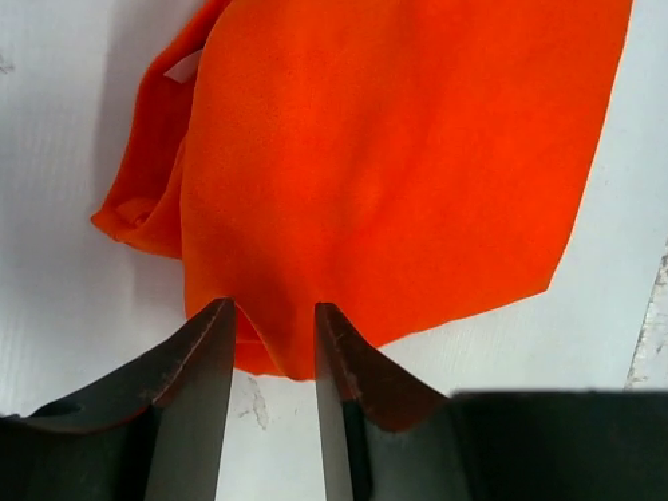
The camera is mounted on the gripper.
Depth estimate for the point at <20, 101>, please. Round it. 7 in, roughly.
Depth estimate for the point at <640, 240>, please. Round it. 14 in, roughly.
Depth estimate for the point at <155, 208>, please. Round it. 7 in, roughly.
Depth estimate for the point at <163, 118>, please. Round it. 7 in, roughly.
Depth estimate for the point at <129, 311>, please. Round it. 8 in, roughly.
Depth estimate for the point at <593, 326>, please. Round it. 14 in, roughly.
